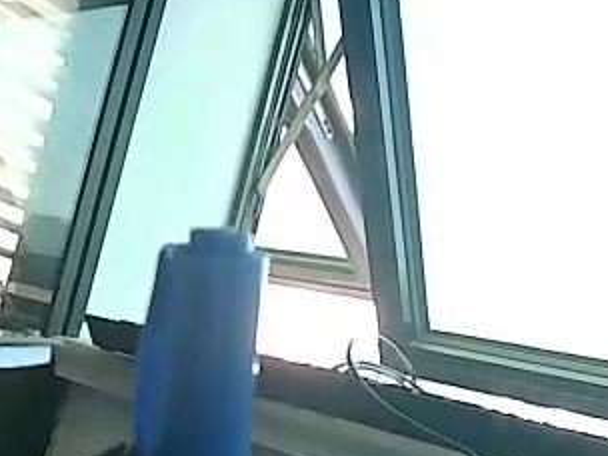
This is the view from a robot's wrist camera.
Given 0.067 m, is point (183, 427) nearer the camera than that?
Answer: no
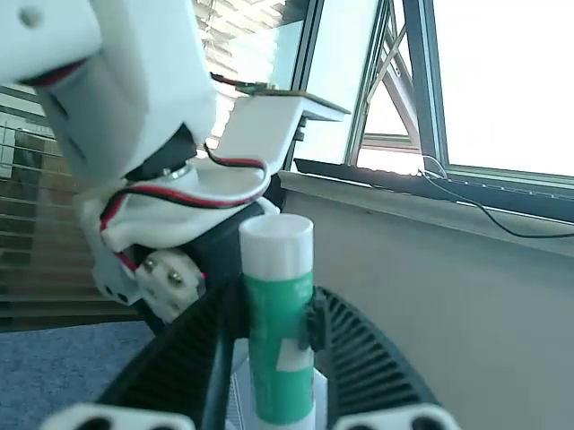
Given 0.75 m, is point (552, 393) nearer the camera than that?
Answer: yes
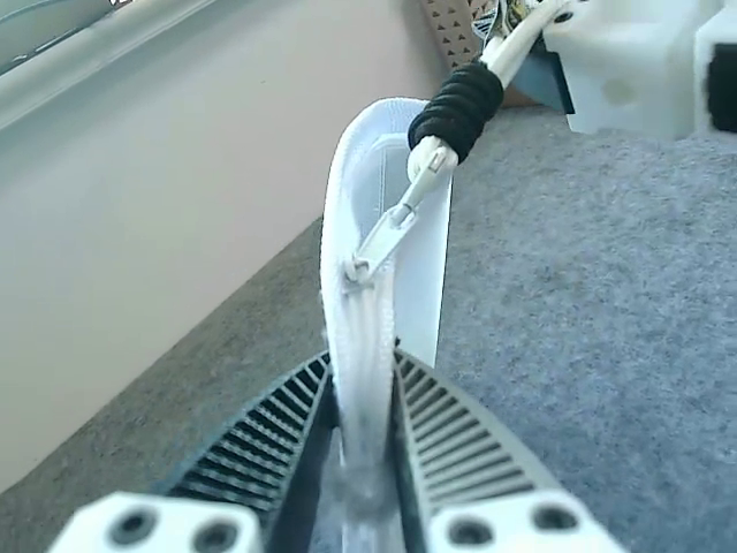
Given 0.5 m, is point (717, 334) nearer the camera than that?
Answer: yes
